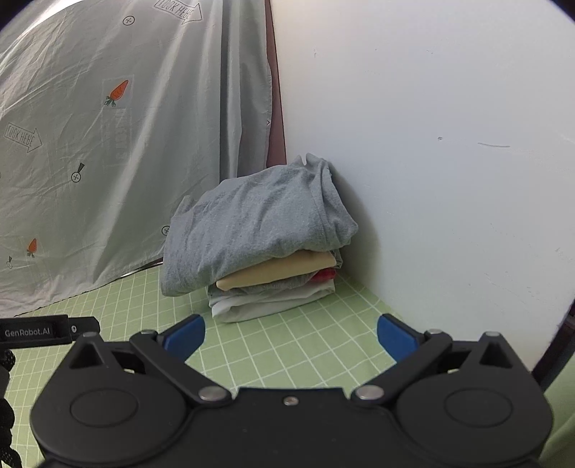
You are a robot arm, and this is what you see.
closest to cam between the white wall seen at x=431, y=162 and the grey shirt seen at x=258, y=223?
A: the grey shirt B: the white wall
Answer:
B
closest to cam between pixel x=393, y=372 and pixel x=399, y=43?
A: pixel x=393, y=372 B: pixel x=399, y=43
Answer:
A
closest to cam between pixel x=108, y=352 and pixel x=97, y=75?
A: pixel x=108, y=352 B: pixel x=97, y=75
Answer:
A
